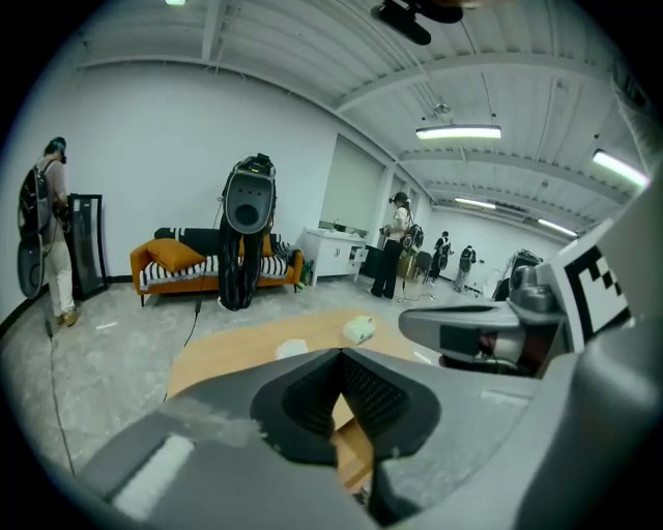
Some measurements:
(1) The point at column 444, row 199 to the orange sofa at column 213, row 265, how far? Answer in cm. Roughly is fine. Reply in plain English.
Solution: The distance separating the point at column 444, row 199 and the orange sofa at column 213, row 265 is roughly 594 cm.
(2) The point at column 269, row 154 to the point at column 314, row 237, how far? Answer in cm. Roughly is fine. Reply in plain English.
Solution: The distance separating the point at column 269, row 154 and the point at column 314, row 237 is roughly 126 cm.
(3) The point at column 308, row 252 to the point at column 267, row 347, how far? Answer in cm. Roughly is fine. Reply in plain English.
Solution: The distance separating the point at column 308, row 252 and the point at column 267, row 347 is roughly 184 cm.
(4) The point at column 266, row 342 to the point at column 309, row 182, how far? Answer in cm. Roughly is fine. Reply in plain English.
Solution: The distance separating the point at column 266, row 342 and the point at column 309, row 182 is roughly 221 cm.
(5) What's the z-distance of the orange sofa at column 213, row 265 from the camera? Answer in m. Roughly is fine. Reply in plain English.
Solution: From the viewpoint of this photo, the orange sofa at column 213, row 265 is 1.25 m away.
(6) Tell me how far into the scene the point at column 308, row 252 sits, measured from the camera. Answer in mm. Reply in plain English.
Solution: The range from the camera to the point at column 308, row 252 is 2269 mm.
